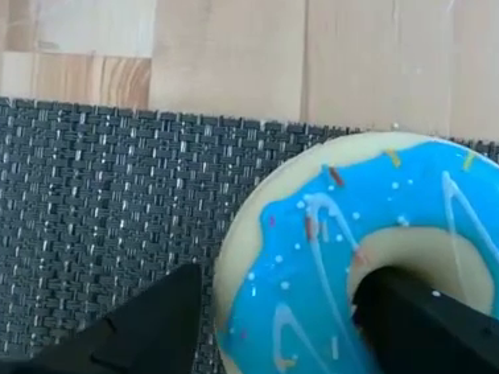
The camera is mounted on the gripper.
Do you know how far the fingertips are from the blue-iced donut at (380, 200) in meters?
Answer:
0.033 m
